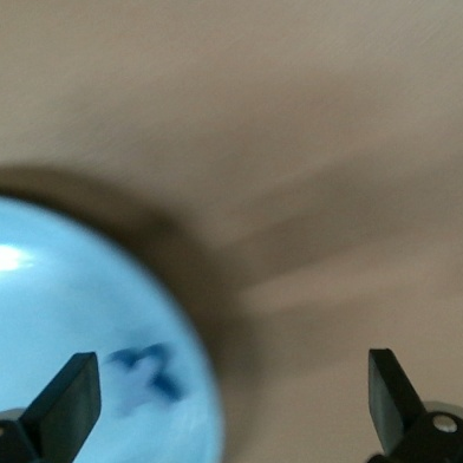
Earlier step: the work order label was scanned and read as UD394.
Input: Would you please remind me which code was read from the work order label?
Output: The work order label was read as UD394.
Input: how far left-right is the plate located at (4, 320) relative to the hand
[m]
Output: 0.110 to the left
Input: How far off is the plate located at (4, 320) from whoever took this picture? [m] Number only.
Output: 0.210
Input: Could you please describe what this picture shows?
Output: A shiny, round, light blue object resembling a plate, with a darker blue mark on it, is partly in view on a plain beige-brown surface, with two black gripper fingers at the bottom edge.
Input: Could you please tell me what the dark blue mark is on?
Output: On the round light blue object.
